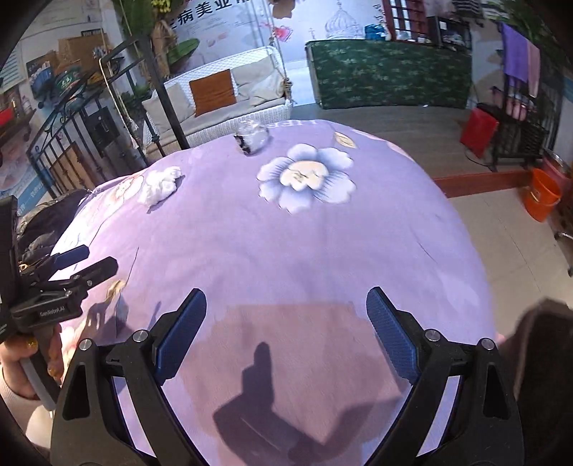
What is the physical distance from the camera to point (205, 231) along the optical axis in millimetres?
284

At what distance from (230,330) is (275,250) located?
98 mm

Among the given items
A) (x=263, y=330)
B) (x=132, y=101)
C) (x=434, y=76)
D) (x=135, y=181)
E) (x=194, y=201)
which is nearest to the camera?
(x=263, y=330)

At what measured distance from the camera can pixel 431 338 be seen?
0.063 metres

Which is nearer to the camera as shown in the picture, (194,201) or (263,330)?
(263,330)

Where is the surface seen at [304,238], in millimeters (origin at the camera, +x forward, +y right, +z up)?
(240, 18, -6)

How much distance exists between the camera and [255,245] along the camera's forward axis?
0.249 meters

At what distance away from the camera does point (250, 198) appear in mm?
309

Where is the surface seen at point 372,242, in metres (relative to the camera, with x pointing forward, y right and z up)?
(0.210, 0.085, -0.010)

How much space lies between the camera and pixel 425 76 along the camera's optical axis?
1586mm

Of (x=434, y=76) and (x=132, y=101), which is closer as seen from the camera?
(x=434, y=76)

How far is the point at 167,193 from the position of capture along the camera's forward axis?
376 millimetres

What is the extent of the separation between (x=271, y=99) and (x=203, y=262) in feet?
4.470

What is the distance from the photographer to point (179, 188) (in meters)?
0.377

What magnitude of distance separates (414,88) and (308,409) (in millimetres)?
2669

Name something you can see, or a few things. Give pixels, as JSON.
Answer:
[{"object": "red bin", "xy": [478, 131]}]

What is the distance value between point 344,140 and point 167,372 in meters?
0.379

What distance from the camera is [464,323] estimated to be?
0.406 feet
